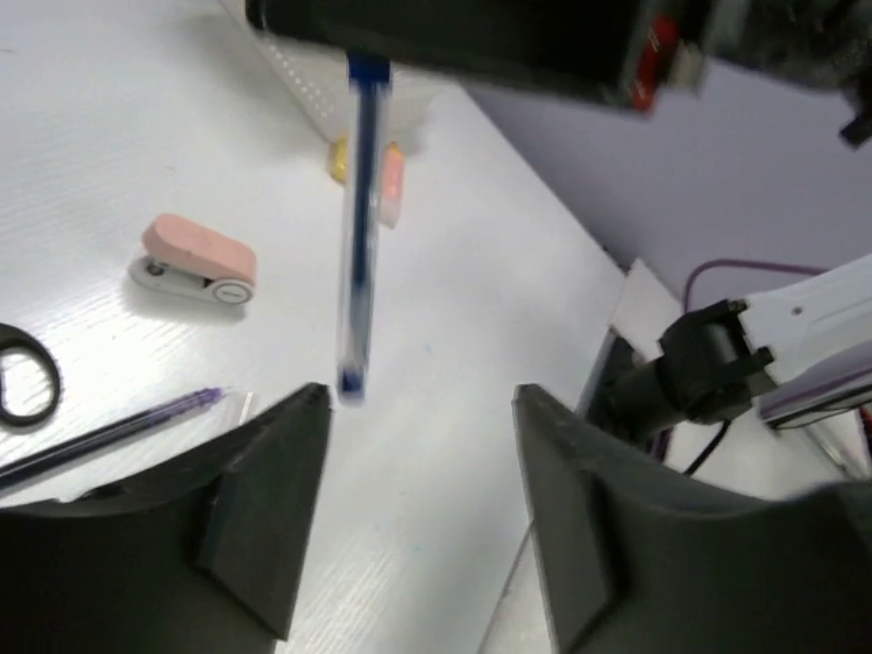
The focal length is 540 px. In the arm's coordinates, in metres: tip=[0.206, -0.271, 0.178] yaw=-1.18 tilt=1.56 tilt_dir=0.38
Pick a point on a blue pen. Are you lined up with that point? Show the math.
Blue pen: pixel (368, 71)
Where the gripper would land if lowered vertically: (231, 543)
Error right in the picture ≈ -0.046 m, after correcting for the viewing angle (in raw pixels, the point is right of the landing spot)
Error up in the picture ≈ 0.053 m
Picture right, in the arm's axes = (cos(yaw), sin(yaw)) = (cos(-1.18), sin(-1.18)) = (0.381, -0.925)
Picture up, in the arm's axes = (-sin(yaw), cos(yaw)) = (0.925, 0.381)
Move = error right * picture right + error up * picture up = -0.046 * (0.381, -0.925) + 0.053 * (0.925, 0.381) = (0.031, 0.063) m
Goal = tip + move = (0.206, -0.271) + (0.031, 0.063) = (0.237, -0.208) m
Distance to move = sqrt(0.031^2 + 0.063^2) = 0.070 m
Lined up (within 0.02 m)? 0.070 >= 0.02, so no
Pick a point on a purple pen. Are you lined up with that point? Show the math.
Purple pen: pixel (32, 466)
Where the gripper would land if lowered vertically: (231, 543)
Error right in the picture ≈ -0.090 m
Error up in the picture ≈ 0.013 m
Picture right, in the arm's axes = (cos(yaw), sin(yaw)) = (cos(-1.18), sin(-1.18)) = (0.381, -0.925)
Picture up, in the arm's axes = (-sin(yaw), cos(yaw)) = (0.925, 0.381)
Move = error right * picture right + error up * picture up = -0.090 * (0.381, -0.925) + 0.013 * (0.925, 0.381) = (-0.022, 0.088) m
Goal = tip + move = (0.206, -0.271) + (-0.022, 0.088) = (0.184, -0.183) m
Distance to move = sqrt((-0.022)^2 + 0.088^2) = 0.091 m
Lined up (within 0.02 m)? 0.091 >= 0.02, so no
